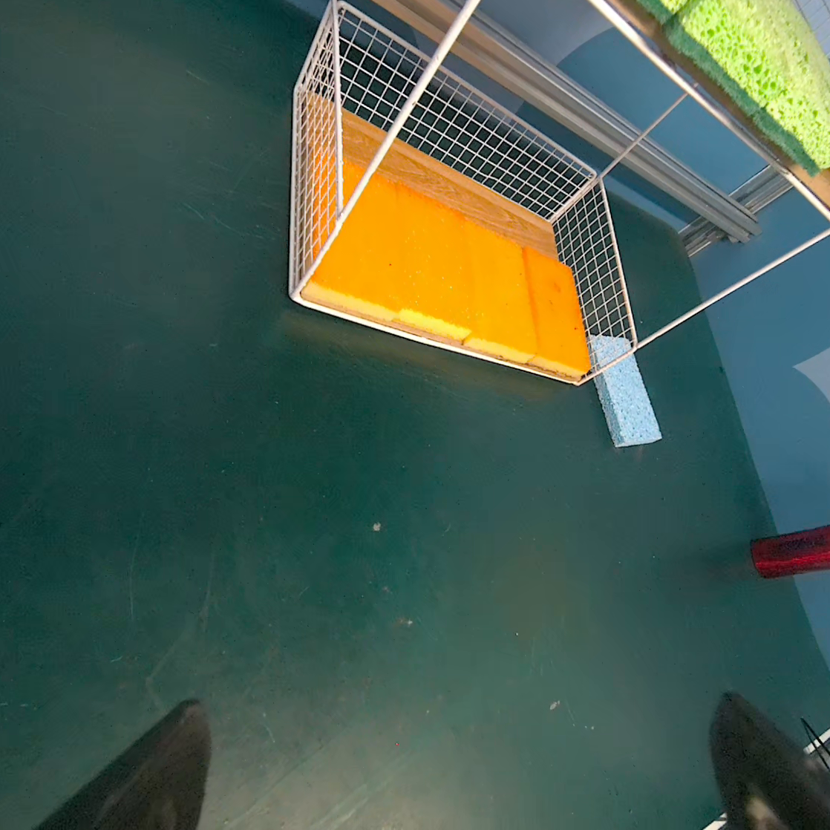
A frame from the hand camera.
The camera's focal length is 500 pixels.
Q1. In the wrist camera image, what side-to-side and up-down translation aligns the tool tip with the green sponge at x=730, y=21?
A1. 4.2 in to the right, then 5.2 in up

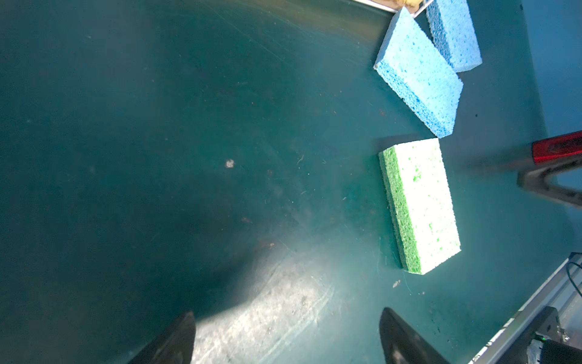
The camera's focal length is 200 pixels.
Q2. In the wrist camera image, what side-to-side and up-down translation aligns the tool tip with the green sponge at x=411, y=162?
A2. 4.6 in to the right, then 1.3 in up

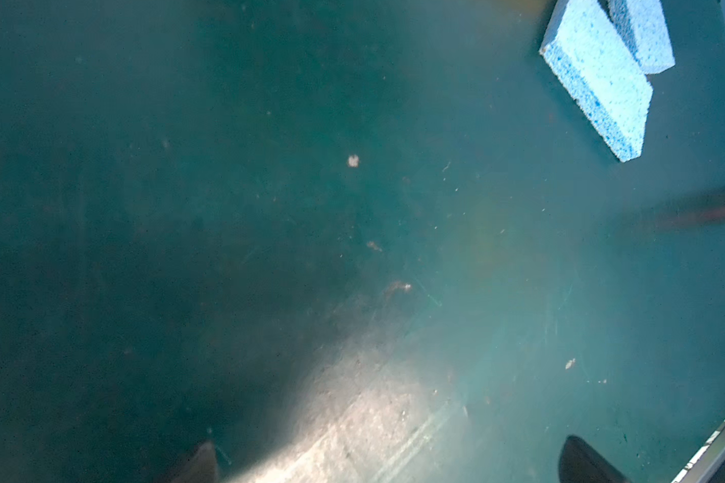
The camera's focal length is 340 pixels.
Q3. In the wrist camera image, what side-to-side and up-down translation aligns the tool tip with the light blue sponge at x=585, y=53?
A3. 5.8 in to the right, then 3.9 in up

